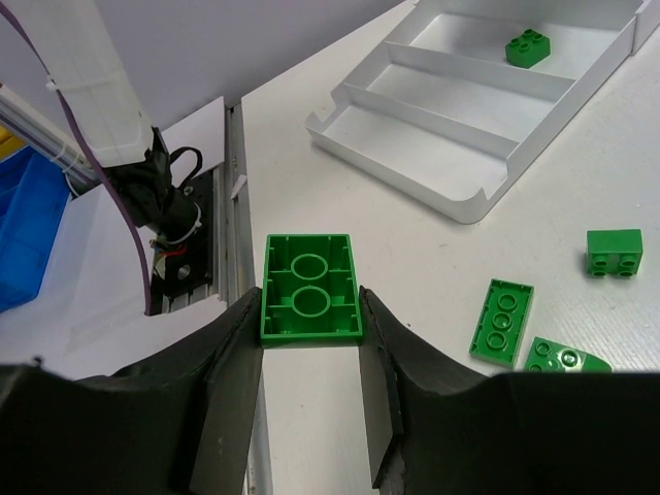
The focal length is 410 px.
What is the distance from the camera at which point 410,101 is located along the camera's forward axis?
49.3 centimetres

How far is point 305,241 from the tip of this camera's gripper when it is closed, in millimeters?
23

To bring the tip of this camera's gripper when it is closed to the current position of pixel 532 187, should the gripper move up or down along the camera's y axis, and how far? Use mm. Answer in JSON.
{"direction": "up", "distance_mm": 77}

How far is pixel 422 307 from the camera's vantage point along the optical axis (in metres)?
0.352

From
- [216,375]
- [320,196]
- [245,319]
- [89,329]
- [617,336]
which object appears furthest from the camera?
[89,329]

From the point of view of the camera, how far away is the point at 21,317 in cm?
65.9

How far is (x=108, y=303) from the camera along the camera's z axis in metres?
0.565

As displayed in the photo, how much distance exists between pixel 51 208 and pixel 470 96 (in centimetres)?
76.0

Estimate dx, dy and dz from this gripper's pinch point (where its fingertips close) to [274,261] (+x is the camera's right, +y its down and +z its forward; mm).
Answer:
(-15, -13, 10)

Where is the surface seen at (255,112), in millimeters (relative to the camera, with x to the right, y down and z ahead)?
(-122, -229, 656)

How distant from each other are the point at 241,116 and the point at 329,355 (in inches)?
18.60

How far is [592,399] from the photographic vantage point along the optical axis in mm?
32

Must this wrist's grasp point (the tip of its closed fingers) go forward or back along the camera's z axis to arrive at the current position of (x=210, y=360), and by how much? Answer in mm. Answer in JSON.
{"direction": "back", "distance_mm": 66}

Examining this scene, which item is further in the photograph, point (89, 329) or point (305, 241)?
point (89, 329)

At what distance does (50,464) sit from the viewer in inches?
1.50

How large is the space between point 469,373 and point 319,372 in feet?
0.992

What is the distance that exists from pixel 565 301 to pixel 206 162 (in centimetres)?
52.7

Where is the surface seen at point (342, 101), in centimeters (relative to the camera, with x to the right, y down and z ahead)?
(1.7, -20.2, 53.5)

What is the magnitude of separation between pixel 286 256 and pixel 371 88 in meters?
0.451

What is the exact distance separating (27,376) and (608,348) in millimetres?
330

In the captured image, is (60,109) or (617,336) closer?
(617,336)

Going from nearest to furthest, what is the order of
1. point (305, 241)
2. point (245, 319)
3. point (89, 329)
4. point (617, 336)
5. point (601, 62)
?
point (245, 319) → point (305, 241) → point (617, 336) → point (601, 62) → point (89, 329)

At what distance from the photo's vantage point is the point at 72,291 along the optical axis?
0.627m

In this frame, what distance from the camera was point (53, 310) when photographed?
2.053 feet

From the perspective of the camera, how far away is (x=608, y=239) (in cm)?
28.2

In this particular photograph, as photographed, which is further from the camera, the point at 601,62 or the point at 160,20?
the point at 160,20

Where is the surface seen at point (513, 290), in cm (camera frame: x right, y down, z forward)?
(14.4, 2.9, 31.7)
